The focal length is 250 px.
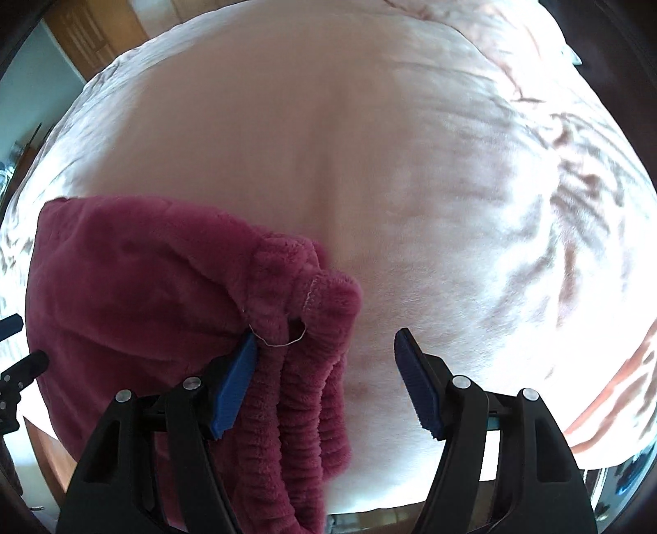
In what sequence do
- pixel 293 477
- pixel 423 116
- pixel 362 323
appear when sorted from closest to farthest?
1. pixel 293 477
2. pixel 362 323
3. pixel 423 116

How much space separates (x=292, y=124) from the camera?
18.3cm

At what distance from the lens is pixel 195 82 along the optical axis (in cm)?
21.7

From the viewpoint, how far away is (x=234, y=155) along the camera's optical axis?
178 mm

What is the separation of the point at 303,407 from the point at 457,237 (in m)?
0.14

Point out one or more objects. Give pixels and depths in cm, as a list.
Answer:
- ribbed waistband (304, 370): 10.6 cm

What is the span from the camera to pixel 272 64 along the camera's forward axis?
0.682 feet

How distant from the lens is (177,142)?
190 millimetres

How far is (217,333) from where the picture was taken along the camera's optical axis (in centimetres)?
11.6

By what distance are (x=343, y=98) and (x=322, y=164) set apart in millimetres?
81

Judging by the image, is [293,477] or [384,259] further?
[384,259]

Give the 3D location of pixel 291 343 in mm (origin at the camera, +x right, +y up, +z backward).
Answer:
(-16, -32, -107)

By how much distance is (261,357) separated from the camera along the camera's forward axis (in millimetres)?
106

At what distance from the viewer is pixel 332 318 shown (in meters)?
0.10

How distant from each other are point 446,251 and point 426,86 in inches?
7.15

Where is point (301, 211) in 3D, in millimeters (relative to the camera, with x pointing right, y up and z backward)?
(-17, 39, -163)

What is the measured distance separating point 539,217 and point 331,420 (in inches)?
8.80

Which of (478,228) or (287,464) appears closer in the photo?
(287,464)
